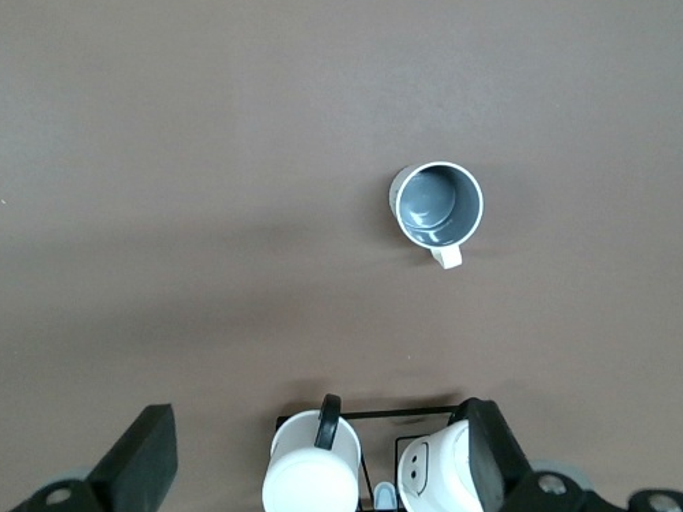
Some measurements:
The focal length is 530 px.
**Question:** Relative to my gripper, is the cup at (309, 485) on the left or the right? Answer in a sentence.
**Answer:** The answer is left.

**Question:** Along the tool's pointing axis, how far past the tip is the cup at (309, 485)? A rough figure will do. Tell me briefly.
**Answer:** Close to 28 cm.

**Question:** What is the projected distance from the fingertips to the mug at (433, 478) along the approach direction? A rough figure will do. Tell me briefly.
**Answer:** About 30 cm, forward only.

**Question:** vertical distance from gripper axis to the mug at (433, 478) (gripper frame)? A rough figure will do. Answer in a sentence.
**Answer:** The mug at (433, 478) is 21 cm down.

**Question:** what sideways move puts the gripper in line with the mug at (433, 478)? A rough figure will do. Tell me briefly.
**Answer:** Roughly 8 cm to the right for the mug at (433, 478).

